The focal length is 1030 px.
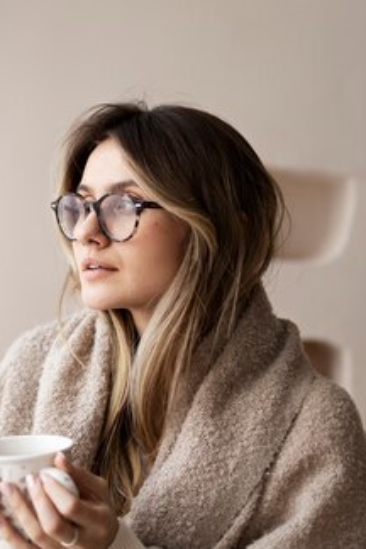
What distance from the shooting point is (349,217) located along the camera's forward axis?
7.40ft

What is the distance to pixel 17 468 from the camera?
3.14 feet

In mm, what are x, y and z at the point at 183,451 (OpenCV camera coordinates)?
(1, 207, 1209)

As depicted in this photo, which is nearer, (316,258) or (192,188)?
(192,188)

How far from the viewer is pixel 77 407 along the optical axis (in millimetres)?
1287

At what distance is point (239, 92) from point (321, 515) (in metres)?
1.20

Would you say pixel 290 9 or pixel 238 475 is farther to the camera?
pixel 290 9

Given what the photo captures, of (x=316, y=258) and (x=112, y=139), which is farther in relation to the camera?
(x=316, y=258)

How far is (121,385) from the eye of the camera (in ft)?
4.27

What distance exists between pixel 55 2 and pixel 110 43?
14 centimetres

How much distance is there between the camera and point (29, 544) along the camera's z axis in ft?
3.26

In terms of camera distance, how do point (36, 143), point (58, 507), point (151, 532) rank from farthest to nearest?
point (36, 143), point (151, 532), point (58, 507)

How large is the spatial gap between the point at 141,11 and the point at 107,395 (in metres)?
1.07

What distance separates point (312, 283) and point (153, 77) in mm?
553

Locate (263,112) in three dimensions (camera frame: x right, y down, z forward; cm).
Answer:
(17, -34, 218)

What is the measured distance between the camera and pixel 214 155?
4.14 ft

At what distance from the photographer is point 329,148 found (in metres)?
2.22

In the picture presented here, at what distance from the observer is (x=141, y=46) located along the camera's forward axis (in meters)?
2.12

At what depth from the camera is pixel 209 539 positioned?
1191 mm

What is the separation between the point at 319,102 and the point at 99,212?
3.58 feet

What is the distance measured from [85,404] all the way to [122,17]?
1.07 m

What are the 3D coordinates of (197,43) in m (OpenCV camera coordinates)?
(0.03, -0.48, 2.14)

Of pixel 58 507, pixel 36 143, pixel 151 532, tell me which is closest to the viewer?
pixel 58 507
